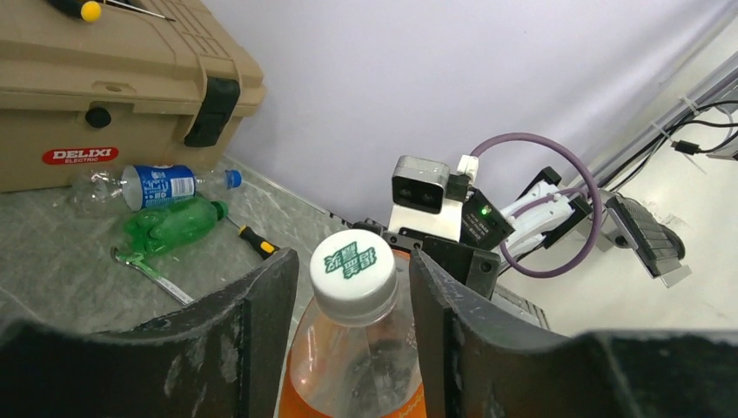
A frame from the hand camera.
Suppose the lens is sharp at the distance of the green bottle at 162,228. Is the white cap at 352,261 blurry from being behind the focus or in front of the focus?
in front of the focus
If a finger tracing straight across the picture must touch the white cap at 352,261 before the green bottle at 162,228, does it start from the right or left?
right
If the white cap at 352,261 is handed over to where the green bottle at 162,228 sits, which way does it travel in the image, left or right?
left
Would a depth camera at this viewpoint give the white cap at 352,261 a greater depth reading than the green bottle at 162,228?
no
